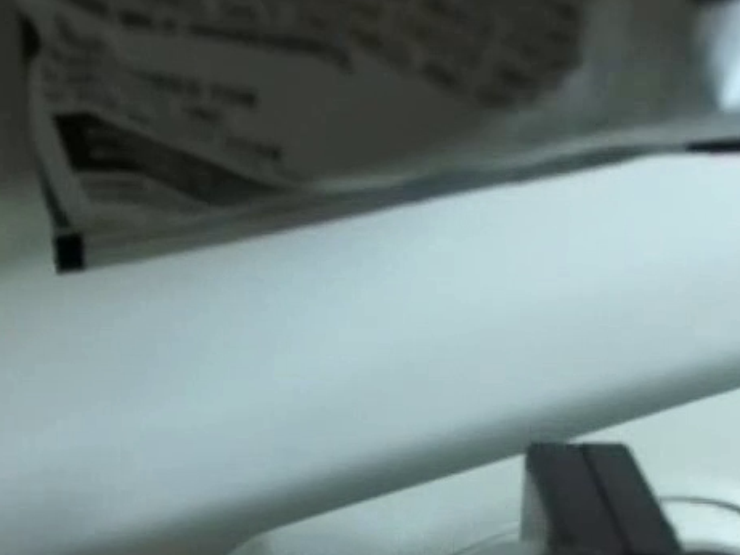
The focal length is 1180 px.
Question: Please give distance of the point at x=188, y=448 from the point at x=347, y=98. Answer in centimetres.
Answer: Somewhere around 10.1 centimetres.

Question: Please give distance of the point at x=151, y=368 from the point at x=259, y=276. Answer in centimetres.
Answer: Somewhere around 2.3 centimetres.

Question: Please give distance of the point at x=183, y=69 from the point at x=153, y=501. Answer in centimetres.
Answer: Somewhere around 10.8 centimetres.

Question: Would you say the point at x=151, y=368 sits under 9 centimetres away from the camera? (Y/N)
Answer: N

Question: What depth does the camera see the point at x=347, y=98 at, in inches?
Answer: 4.2 inches.

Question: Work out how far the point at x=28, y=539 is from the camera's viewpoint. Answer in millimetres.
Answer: It's 197 millimetres away.

